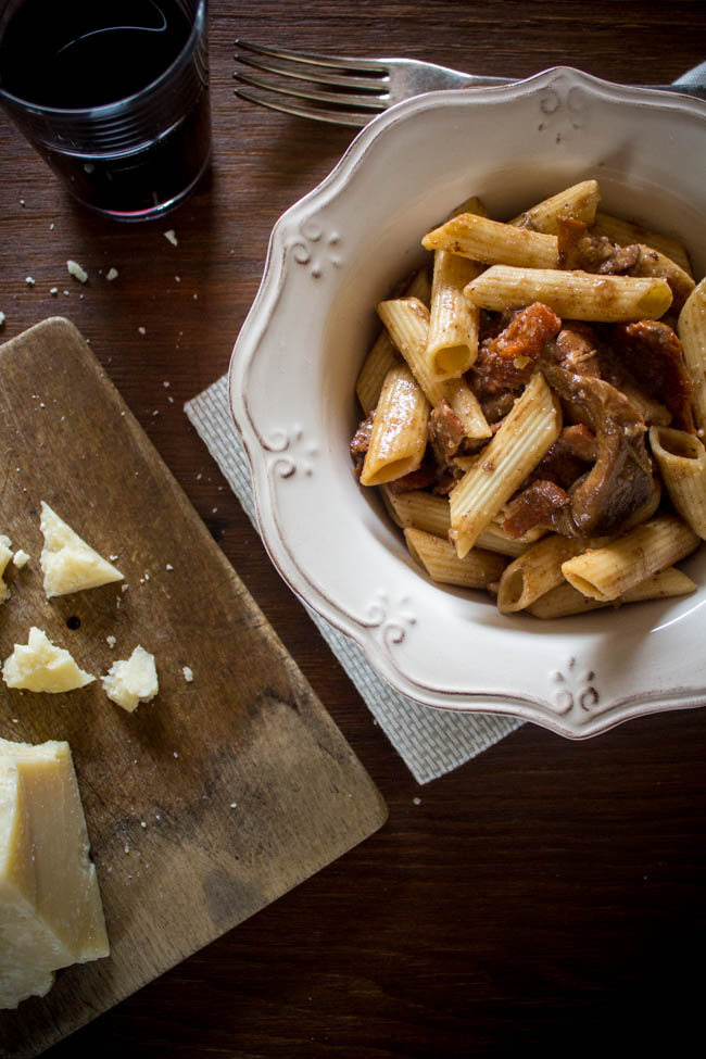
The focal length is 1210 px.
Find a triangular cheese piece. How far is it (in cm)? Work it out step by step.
Location: (71, 558)
Edge pixels: (41, 502), (95, 588)
Apparent size = sqrt((95 - 41)**2 + (588 - 502)**2) = 102 px
True size ~ 3.2 cm
Distance = focal length * true size / apparent size = 1210 * 3.2 / 102 = 38.0 cm
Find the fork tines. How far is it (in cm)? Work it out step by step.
Location: (312, 84)
Edge pixels: (237, 70), (386, 99)
Apparent size = sqrt((386 - 237)**2 + (99 - 70)**2) = 152 px
True size ~ 4.9 cm
Distance = focal length * true size / apparent size = 1210 * 4.9 / 152 = 39.0 cm
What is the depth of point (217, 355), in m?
0.397
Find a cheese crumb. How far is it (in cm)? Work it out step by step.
Location: (131, 680)
Edge pixels: (116, 705), (150, 654)
Apparent size = sqrt((150 - 116)**2 + (705 - 654)**2) = 61 px
True size ~ 1.9 cm
Distance = focal length * true size / apparent size = 1210 * 1.9 / 61 = 37.7 cm
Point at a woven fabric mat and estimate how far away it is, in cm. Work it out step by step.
Location: (386, 705)
Edge pixels: (187, 402), (457, 767)
Apparent size = sqrt((457 - 187)**2 + (767 - 402)**2) = 454 px
True size ~ 14.5 cm
Distance = focal length * true size / apparent size = 1210 * 14.5 / 454 = 38.6 cm
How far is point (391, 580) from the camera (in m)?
0.322
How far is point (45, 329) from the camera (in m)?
0.390
